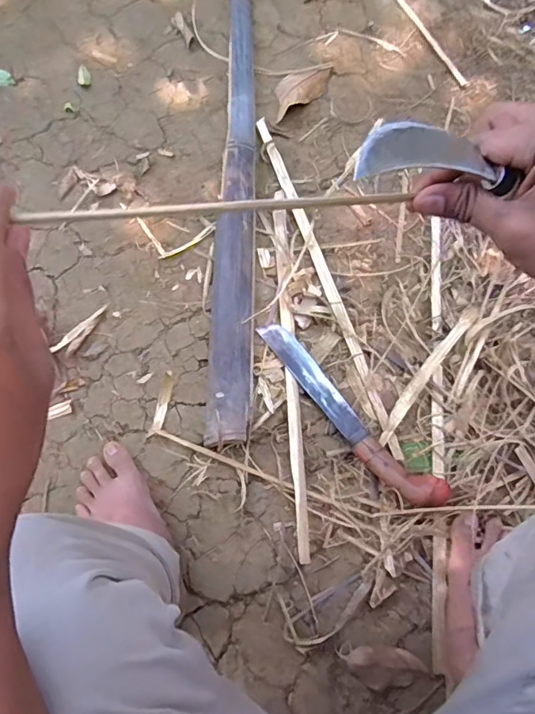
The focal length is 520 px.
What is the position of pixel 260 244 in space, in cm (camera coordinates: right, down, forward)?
(-1.1, -18.7, 86.3)

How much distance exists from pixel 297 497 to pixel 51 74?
3.198 ft

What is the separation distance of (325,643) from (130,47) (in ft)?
3.78

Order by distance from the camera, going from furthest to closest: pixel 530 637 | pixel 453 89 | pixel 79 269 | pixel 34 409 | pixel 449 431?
pixel 453 89, pixel 79 269, pixel 449 431, pixel 530 637, pixel 34 409

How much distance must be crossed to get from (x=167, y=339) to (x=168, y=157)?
376 millimetres

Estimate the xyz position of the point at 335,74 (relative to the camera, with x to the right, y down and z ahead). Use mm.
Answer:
(135, -563, 1031)

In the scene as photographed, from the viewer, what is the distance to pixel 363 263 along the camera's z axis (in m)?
0.84

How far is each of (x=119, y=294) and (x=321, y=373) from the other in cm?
35.7

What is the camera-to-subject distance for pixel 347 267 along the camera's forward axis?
838 mm

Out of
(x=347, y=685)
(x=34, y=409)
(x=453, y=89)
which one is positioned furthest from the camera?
(x=453, y=89)

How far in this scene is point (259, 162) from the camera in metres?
0.94

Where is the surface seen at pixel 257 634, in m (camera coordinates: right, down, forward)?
(-0.013, 0.356, 0.662)

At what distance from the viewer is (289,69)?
103.3cm

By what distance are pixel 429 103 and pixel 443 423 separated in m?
0.64

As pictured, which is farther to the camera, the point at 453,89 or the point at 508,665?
the point at 453,89

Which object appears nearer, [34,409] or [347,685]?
[34,409]

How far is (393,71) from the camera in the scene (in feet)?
3.34

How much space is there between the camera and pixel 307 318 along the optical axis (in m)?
0.79

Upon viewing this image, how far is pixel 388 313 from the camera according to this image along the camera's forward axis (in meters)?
0.80

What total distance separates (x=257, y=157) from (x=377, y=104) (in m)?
0.26

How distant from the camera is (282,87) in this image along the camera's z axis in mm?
995

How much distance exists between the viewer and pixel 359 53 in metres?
1.05
